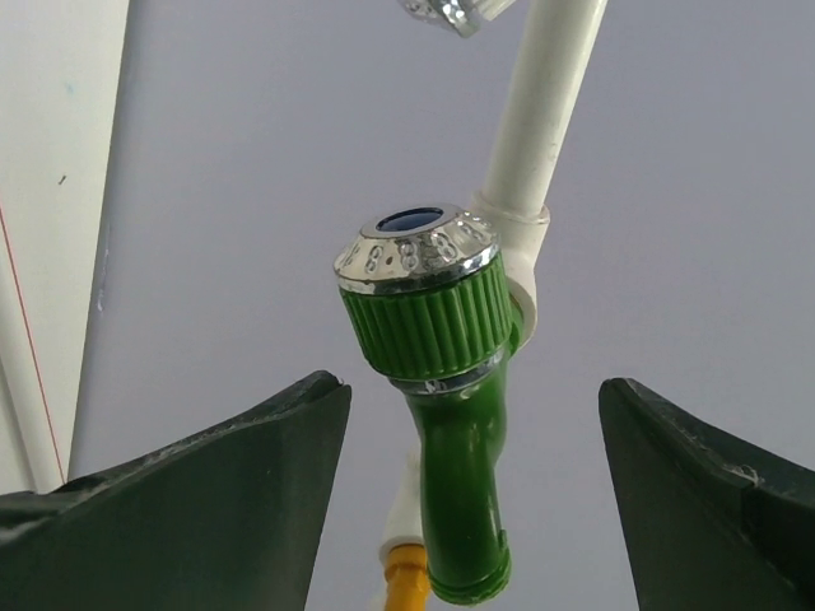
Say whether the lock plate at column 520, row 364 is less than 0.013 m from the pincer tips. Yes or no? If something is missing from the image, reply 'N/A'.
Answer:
N/A
